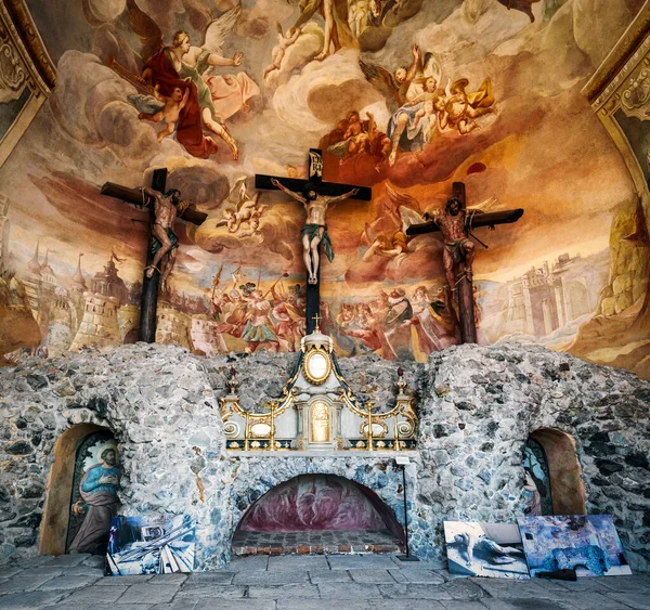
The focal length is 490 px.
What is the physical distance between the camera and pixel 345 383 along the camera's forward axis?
10.2 meters

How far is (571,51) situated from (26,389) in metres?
13.4

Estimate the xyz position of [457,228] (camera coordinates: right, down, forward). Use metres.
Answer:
(3.23, -1.87, 11.85)

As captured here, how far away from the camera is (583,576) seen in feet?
24.8

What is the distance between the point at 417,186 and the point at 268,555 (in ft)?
32.6

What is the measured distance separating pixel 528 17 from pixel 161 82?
30.3 ft

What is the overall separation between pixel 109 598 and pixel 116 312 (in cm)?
671

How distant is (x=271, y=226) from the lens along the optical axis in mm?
13781

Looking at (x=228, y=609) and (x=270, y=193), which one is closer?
(x=228, y=609)

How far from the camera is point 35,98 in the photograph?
32.8 feet

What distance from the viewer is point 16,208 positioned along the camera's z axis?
33.3ft

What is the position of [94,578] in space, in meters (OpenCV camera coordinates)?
(-3.51, 4.17, 7.44)

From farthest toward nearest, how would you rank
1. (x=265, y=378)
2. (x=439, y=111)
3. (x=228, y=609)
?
(x=439, y=111) > (x=265, y=378) > (x=228, y=609)

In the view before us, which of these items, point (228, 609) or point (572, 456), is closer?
point (228, 609)

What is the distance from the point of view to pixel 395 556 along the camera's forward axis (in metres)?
8.76

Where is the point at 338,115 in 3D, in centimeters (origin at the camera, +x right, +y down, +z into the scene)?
(39, -547, 1406)

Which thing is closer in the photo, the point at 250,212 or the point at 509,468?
the point at 509,468

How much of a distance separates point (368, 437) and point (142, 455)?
4153mm

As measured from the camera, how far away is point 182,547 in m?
7.75

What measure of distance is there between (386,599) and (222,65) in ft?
41.9

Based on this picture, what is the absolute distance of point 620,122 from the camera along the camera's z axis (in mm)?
10078

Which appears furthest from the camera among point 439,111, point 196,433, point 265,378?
point 439,111

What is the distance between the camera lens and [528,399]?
897 cm
